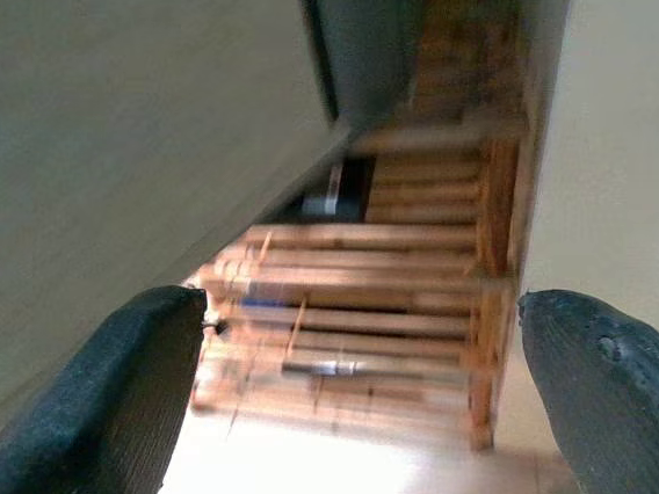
Operator: how far away is the point at (x=189, y=350) from the camera in this shot
Give it in millimeters. Just the number.
Robot: 91
Operator: how far away is the point at (x=601, y=357) from the camera in this shot
Give it in millimeters. Just the number.
Robot: 69
Operator: how far away is the point at (x=152, y=378) from the camera in this shot
Give it in millimeters. Just the number.
Robot: 71
Operator: how far away is the point at (x=56, y=422) from the camera in this shot
Give it in millimeters. Just the number.
Robot: 57
Operator: how far away is the point at (x=227, y=384) from the camera in this shot
Give it in millimeters. Just the number.
Robot: 910
Operator: how far away is the point at (x=563, y=314) from the camera in this shot
Give it in millimeters. Just the number.
Robot: 82
